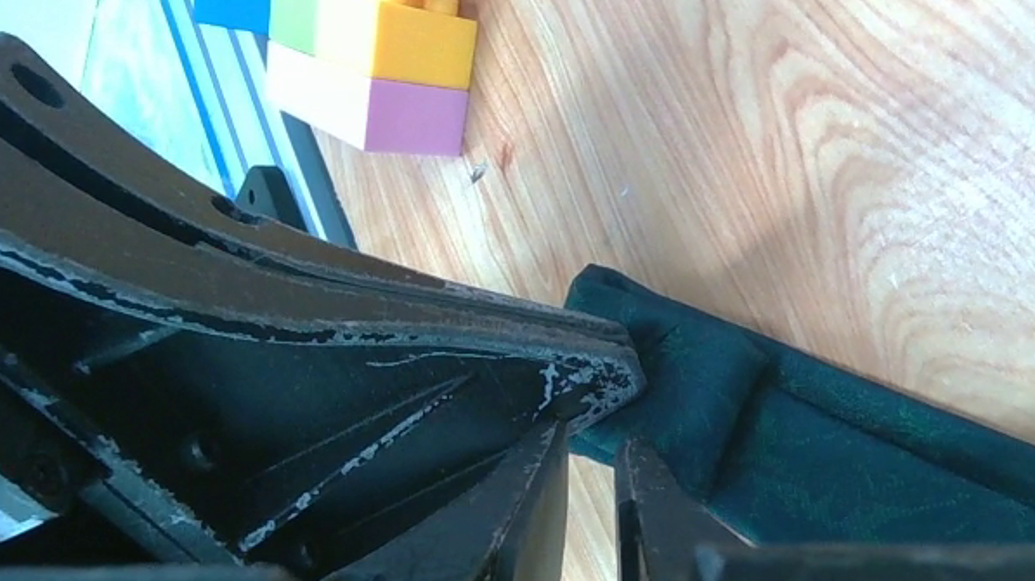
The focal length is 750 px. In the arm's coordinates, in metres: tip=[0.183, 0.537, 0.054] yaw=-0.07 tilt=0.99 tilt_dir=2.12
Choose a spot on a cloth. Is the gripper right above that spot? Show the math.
Cloth: pixel (822, 458)
Spot straight below the gripper: (696, 410)
Gap right in the image ≈ 0.037 m
Gap up in the image ≈ -0.002 m
Image right, in the arm's axes = (cos(yaw), sin(yaw)) = (cos(-0.07), sin(-0.07)) = (0.998, -0.070)
Image up, in the arm's axes = (-sin(yaw), cos(yaw)) = (0.070, 0.998)
Move = gap right * image right + gap up * image up = 0.037 * (0.998, -0.070) + (-0.002) * (0.070, 0.998) = (0.037, -0.005) m
Target = tip + move = (0.183, 0.537) + (0.037, -0.005) = (0.220, 0.532) m
Length of the move = sqrt(0.037^2 + (-0.005)^2) = 0.037 m
Lined up (within 0.02 m)? 0.037 >= 0.02, so no
